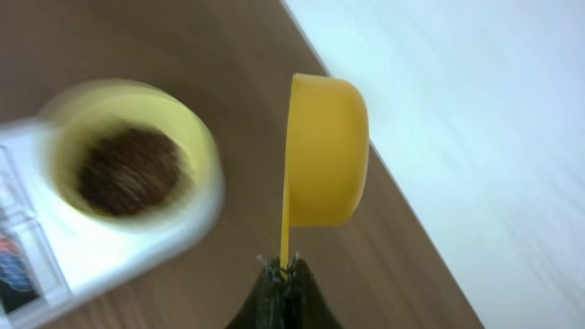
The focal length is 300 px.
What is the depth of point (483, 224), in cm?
40.0
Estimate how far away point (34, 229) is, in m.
0.24
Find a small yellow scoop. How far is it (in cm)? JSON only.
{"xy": [327, 138], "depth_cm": 10.1}
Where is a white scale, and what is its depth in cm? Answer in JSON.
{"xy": [79, 257], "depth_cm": 24.3}
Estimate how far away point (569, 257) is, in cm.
34.0
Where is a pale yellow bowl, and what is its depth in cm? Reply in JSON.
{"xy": [104, 105], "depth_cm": 25.3}
